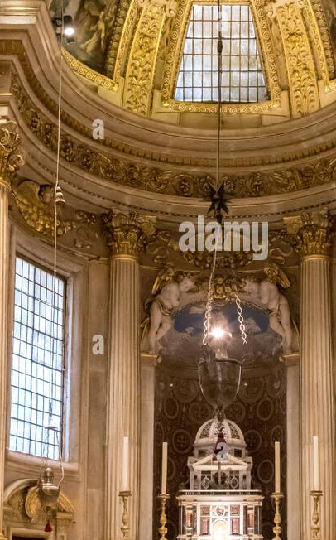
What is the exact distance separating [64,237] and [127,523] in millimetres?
4432

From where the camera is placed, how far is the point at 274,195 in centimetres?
1826

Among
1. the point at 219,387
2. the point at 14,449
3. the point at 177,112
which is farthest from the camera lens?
the point at 177,112

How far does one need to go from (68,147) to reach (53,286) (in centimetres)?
215

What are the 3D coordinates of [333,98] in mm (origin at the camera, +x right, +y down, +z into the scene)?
(2694, -2776, 18219)

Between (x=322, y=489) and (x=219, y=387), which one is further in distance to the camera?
(x=322, y=489)

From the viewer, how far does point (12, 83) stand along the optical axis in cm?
1498

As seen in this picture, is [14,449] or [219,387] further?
[14,449]

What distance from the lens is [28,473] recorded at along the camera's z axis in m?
16.0

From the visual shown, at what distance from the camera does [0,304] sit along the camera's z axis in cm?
1435

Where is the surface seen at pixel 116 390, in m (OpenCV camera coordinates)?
(-0.79, 1.84, 17.27)

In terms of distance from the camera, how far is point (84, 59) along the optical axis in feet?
59.4

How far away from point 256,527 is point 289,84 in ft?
23.8

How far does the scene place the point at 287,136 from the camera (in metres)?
18.1

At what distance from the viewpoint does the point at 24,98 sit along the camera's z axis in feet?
51.3

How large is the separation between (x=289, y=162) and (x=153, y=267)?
2772mm

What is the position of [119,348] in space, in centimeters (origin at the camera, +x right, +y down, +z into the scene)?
(-74, 120, 1743)

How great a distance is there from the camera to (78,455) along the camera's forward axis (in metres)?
17.0

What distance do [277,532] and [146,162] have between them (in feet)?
20.2

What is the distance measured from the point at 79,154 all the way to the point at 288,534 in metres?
6.63

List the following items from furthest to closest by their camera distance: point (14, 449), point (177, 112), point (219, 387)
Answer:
1. point (177, 112)
2. point (14, 449)
3. point (219, 387)

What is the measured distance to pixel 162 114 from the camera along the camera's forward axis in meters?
19.1
